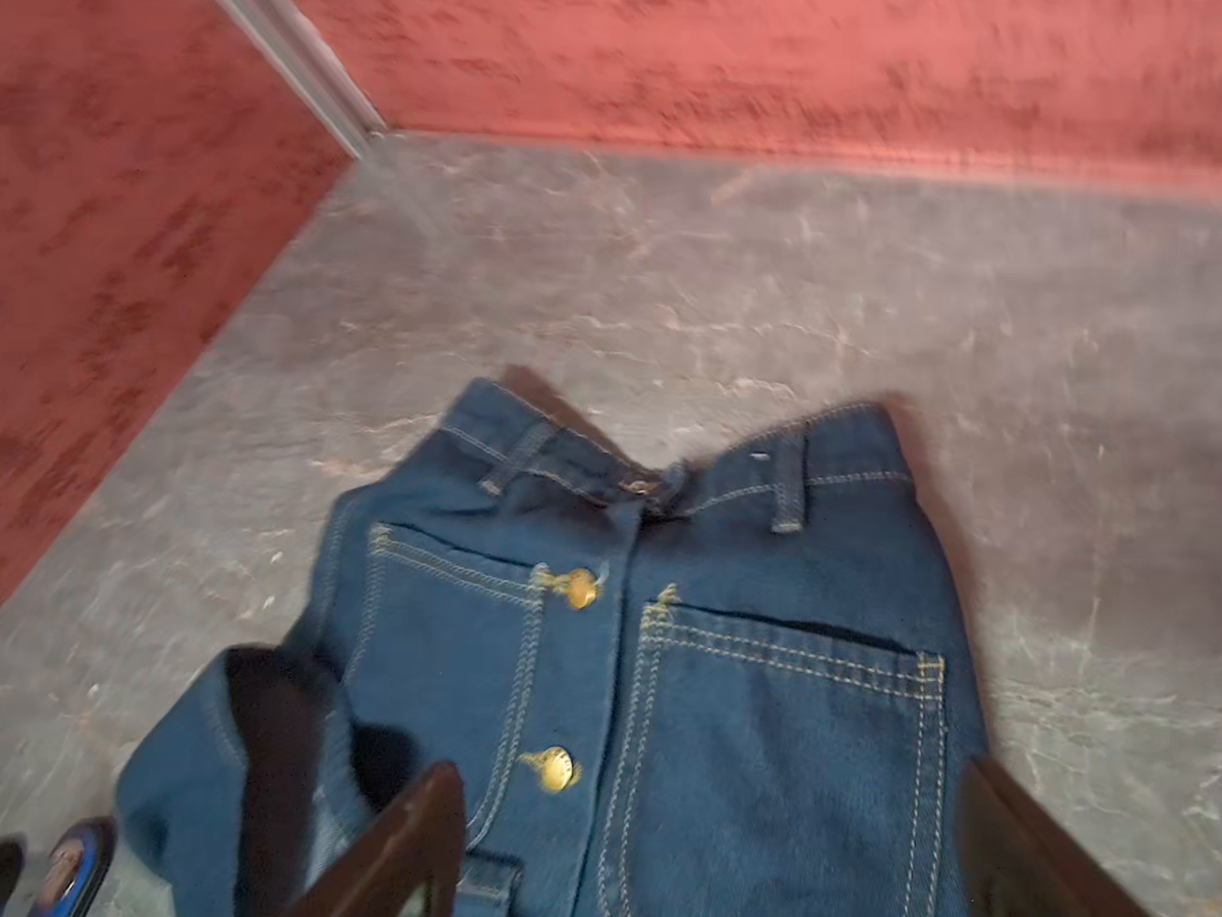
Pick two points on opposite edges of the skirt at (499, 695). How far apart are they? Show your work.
Actual span ~ 37.4 cm
Endpoints: (185, 694), (977, 697)
Span in the image = sqrt((977 - 185)**2 + (697 - 694)**2) = 792 px
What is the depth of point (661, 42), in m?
0.433
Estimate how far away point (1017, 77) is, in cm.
34.8
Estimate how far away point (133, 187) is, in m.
0.536
